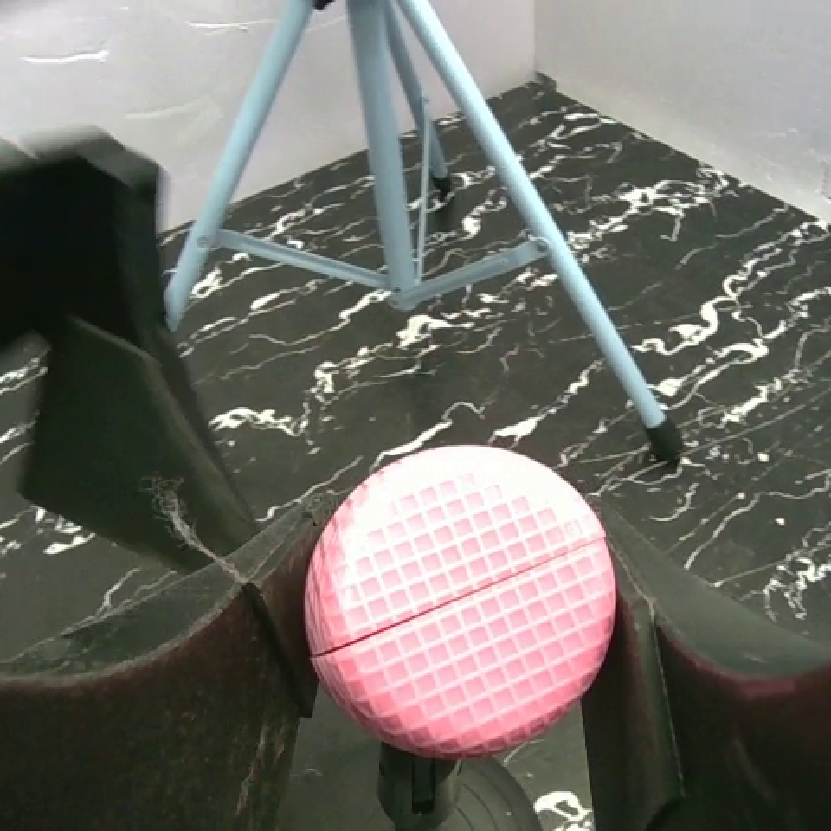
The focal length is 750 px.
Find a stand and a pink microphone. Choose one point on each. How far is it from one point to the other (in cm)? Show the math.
Stand: at (378, 44), depth ~ 39.5 cm
Pink microphone: at (459, 589), depth ~ 10.2 cm
Difference across the image ~ 23.0 cm
Depth difference = 39.5 - 10.2 = 29.3 cm
Total distance = sqrt(difference across the image**2 + depth difference**2) = sqrt(23.0**2 + 29.3**2) = 37.2 cm
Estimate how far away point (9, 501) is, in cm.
46.6
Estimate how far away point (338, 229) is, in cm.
65.7
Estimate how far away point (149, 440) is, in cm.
19.3
